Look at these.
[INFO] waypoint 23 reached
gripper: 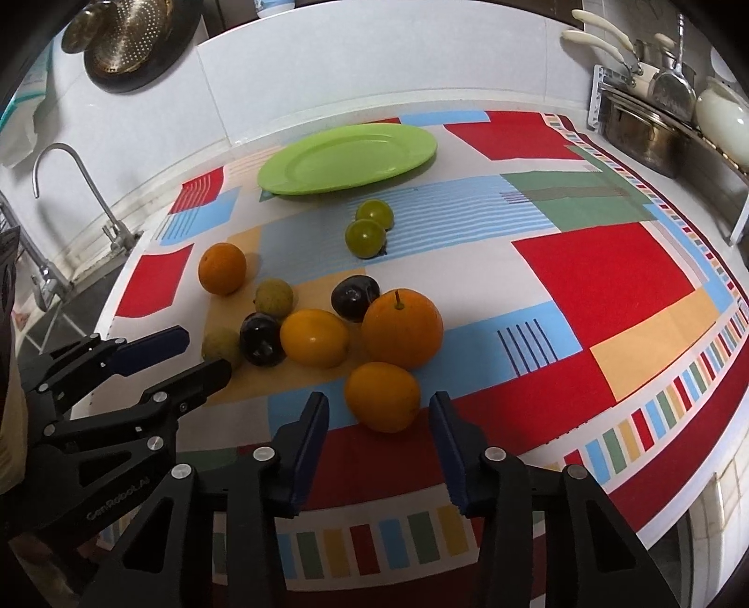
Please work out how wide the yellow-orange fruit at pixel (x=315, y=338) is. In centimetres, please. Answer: From the image, the width of the yellow-orange fruit at pixel (x=315, y=338) is estimated at 3.7 centimetres.
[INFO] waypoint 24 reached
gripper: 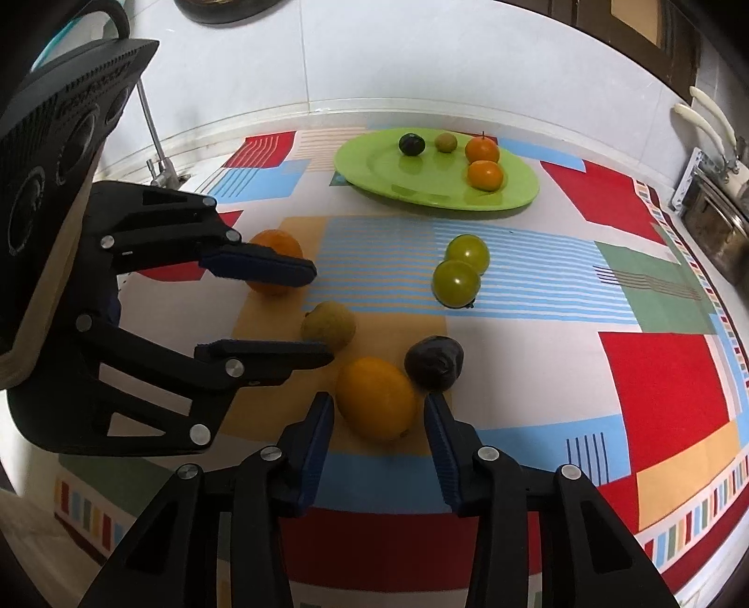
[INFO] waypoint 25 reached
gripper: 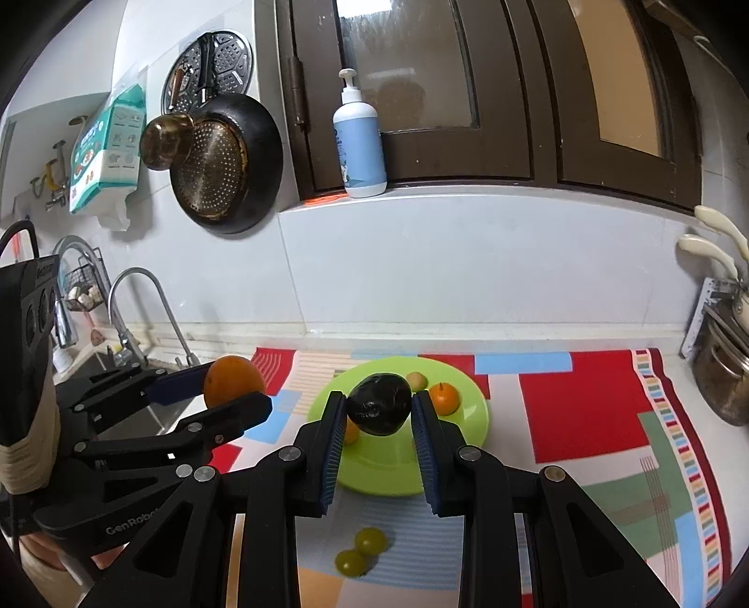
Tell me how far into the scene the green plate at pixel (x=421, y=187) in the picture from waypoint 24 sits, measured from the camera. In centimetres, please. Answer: The distance from the camera to the green plate at pixel (x=421, y=187) in the picture from waypoint 24 is 25.0 centimetres.
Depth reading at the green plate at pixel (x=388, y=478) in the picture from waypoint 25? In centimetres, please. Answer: The camera is separated from the green plate at pixel (x=388, y=478) in the picture from waypoint 25 by 26.4 centimetres.
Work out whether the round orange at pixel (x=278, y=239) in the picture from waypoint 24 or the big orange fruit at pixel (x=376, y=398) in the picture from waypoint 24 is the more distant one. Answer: Depth comparison of the round orange at pixel (x=278, y=239) in the picture from waypoint 24 and the big orange fruit at pixel (x=376, y=398) in the picture from waypoint 24: the farther is the round orange.
